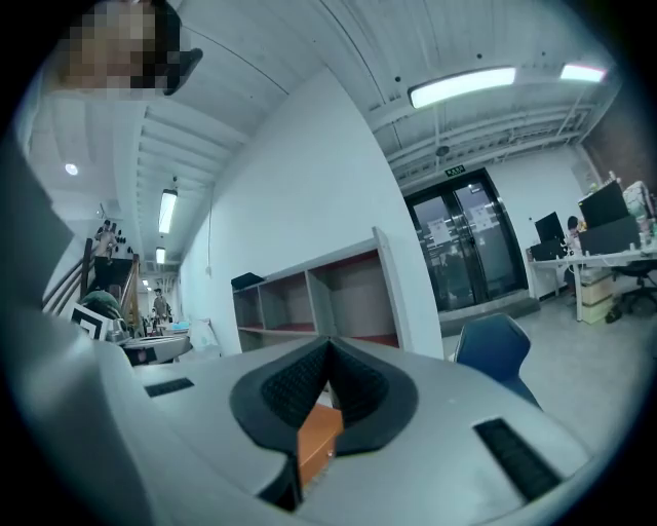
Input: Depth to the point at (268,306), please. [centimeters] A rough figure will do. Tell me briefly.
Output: Depth: 68cm.
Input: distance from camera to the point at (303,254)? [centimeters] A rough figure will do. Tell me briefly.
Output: The camera is 70cm from the point at (303,254).
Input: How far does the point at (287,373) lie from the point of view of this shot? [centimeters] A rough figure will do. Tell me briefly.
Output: Around 6cm.
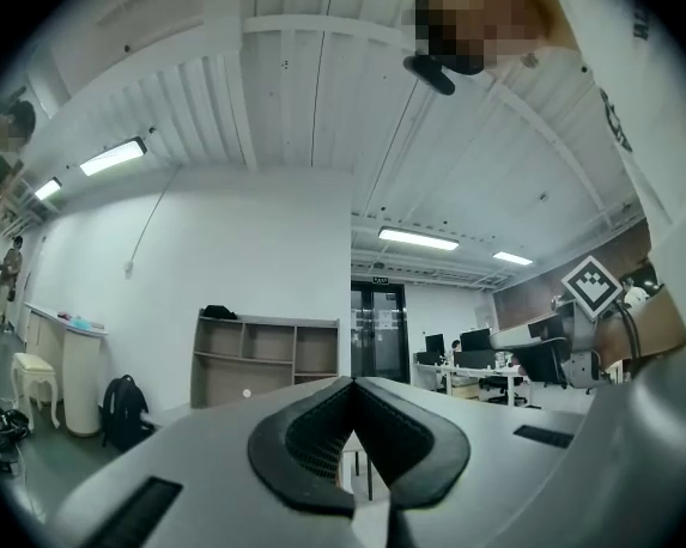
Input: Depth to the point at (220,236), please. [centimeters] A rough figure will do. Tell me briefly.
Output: Depth: 127cm.
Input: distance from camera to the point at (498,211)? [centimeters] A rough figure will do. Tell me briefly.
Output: The camera is 205cm from the point at (498,211).
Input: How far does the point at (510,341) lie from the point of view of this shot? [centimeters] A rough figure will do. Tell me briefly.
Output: Around 18cm.
